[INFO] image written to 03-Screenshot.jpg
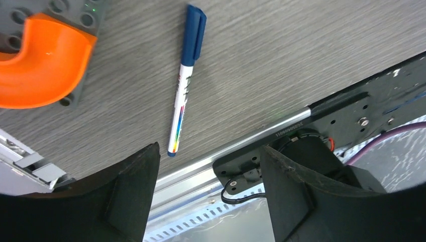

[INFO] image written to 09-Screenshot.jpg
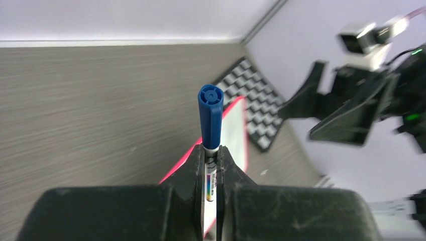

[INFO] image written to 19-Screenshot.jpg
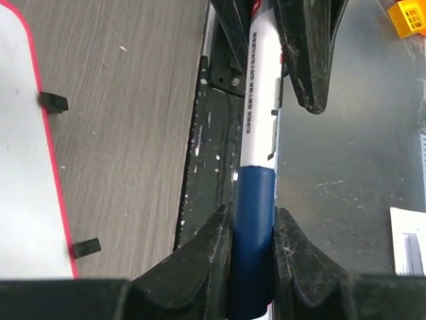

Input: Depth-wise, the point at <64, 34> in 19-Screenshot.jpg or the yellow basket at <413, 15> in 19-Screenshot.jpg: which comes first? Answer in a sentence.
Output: For the point at <64, 34> in 19-Screenshot.jpg versus the yellow basket at <413, 15> in 19-Screenshot.jpg, closer to the camera is the point at <64, 34> in 19-Screenshot.jpg.
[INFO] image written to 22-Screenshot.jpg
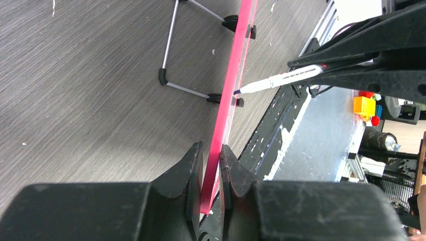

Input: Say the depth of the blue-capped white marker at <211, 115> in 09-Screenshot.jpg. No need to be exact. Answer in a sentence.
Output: The blue-capped white marker at <211, 115> in 09-Screenshot.jpg has a depth from the camera of 11 cm.
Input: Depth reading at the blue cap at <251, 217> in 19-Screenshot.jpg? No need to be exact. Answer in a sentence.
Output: The estimated depth of the blue cap at <251, 217> in 19-Screenshot.jpg from the camera is 11 cm.
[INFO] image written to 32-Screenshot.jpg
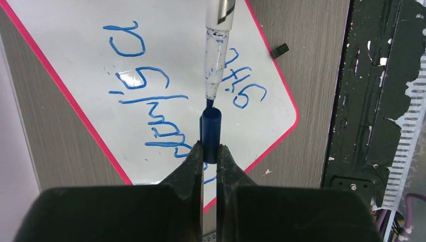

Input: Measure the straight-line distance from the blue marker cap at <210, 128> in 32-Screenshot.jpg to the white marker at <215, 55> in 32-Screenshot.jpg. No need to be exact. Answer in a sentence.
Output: The distance from the blue marker cap at <210, 128> in 32-Screenshot.jpg to the white marker at <215, 55> in 32-Screenshot.jpg is 5 cm.
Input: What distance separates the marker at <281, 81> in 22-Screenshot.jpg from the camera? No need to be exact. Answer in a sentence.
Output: The marker at <281, 81> in 22-Screenshot.jpg appears at a camera distance of 19 cm.
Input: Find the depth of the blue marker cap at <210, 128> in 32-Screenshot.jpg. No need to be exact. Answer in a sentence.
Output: The range from the camera to the blue marker cap at <210, 128> in 32-Screenshot.jpg is 12 cm.
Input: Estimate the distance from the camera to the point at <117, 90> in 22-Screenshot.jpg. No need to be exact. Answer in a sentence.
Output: The depth of the point at <117, 90> in 22-Screenshot.jpg is 29 cm.
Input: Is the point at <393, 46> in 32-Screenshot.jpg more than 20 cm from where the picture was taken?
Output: yes
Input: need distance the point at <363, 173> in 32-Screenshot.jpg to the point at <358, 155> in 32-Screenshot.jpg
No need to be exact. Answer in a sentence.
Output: The straight-line distance between the point at <363, 173> in 32-Screenshot.jpg and the point at <358, 155> in 32-Screenshot.jpg is 4 cm.
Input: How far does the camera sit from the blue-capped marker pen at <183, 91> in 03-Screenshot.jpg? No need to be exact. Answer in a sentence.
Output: From the lens, the blue-capped marker pen at <183, 91> in 03-Screenshot.jpg is about 18 cm away.
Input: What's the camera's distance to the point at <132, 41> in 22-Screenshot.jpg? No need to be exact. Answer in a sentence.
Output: The image puts the point at <132, 41> in 22-Screenshot.jpg at a depth of 31 cm.
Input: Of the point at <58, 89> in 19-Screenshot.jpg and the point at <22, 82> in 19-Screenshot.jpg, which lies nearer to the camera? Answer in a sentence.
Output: Looking at the point at <58, 89> in 19-Screenshot.jpg and the point at <22, 82> in 19-Screenshot.jpg, what sits nearer the lens is the point at <22, 82> in 19-Screenshot.jpg.
